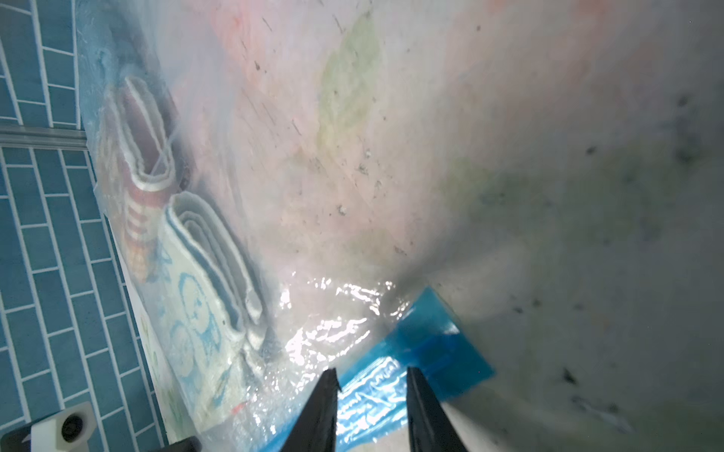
1. Tell me the along-axis distance from the gripper's tips to the towel at (x=212, y=319). Report lengths in inches.
Approximately 2.6 inches
2. Where is the towel at (x=212, y=319) left-right relative to the gripper fingers, and how far in inches?
4.1 inches left
